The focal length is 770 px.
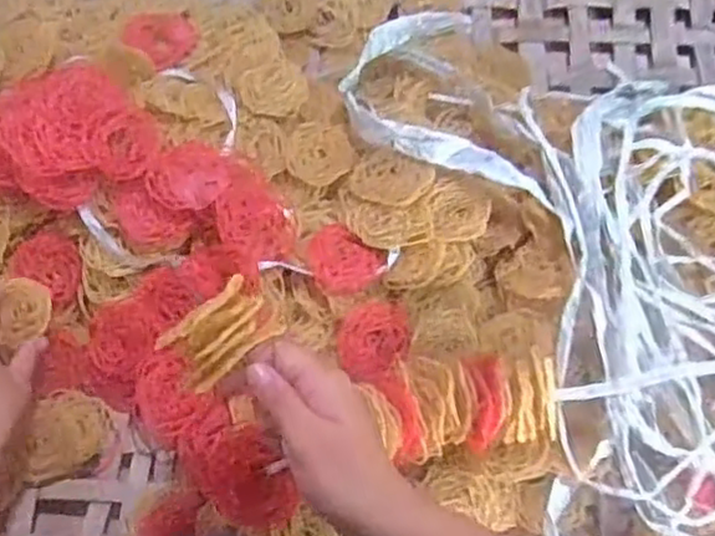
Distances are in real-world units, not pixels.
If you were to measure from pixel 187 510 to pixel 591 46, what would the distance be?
22.21 inches

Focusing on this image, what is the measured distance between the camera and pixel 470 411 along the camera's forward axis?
22.63 inches

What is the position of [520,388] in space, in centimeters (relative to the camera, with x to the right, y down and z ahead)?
(11.1, 8.8, 57.6)

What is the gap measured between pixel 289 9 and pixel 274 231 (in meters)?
0.242

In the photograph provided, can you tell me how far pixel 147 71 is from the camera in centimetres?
67.0

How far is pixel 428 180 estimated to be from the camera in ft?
2.148

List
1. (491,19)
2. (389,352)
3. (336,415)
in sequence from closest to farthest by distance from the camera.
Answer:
(336,415) → (389,352) → (491,19)

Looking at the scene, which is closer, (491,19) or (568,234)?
(568,234)

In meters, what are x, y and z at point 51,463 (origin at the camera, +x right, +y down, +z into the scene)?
(-0.240, 0.153, 0.565)

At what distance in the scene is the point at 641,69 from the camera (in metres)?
0.798

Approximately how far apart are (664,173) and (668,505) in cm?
27.5

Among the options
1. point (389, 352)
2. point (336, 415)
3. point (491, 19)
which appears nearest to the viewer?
point (336, 415)

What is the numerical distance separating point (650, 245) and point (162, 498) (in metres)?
0.436

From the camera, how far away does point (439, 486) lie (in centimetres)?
59.8

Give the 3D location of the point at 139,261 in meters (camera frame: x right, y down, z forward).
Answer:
(-0.178, -0.005, 0.607)

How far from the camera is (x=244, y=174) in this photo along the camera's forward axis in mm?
635

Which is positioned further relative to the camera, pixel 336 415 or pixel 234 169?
pixel 234 169

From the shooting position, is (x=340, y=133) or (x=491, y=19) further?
(x=491, y=19)

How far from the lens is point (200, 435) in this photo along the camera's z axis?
575mm

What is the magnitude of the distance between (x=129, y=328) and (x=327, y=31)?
341 mm

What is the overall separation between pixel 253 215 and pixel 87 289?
149mm

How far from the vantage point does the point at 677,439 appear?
2.058 ft

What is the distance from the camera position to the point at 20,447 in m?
0.558
